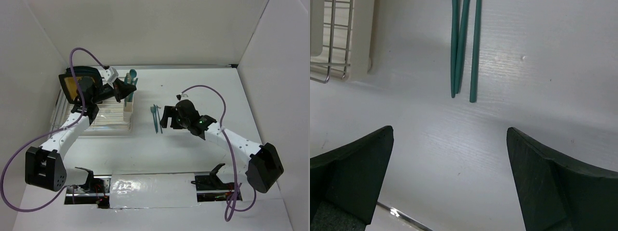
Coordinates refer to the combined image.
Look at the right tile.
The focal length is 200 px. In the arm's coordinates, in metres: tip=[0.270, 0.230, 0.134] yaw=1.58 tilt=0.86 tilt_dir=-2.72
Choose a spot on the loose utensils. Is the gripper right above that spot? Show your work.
Loose utensils: at (463, 39)
Spot straight below the gripper: (492, 112)
Offset right in the picture ≈ -0.038 m
Offset up in the picture ≈ 0.090 m
Picture right, in the arm's axes = (cos(yaw), sin(yaw)) = (cos(1.58), sin(1.58)) = (-0.009, 1.000)
Picture up, in the arm's axes = (-sin(yaw), cos(yaw)) = (-1.000, -0.009)
Move = offset right × picture right + offset up × picture up = -0.038 × (-0.009, 1.000) + 0.090 × (-1.000, -0.009) = (-0.090, -0.039) m
New position = tip + move = (0.270, 0.230) + (-0.090, -0.039) = (0.180, 0.191) m
Length of the move = √((-0.090)² + (-0.039)²) = 0.098 m
Lined up (within 0.02 m)? 0.098 ≥ 0.02, so no
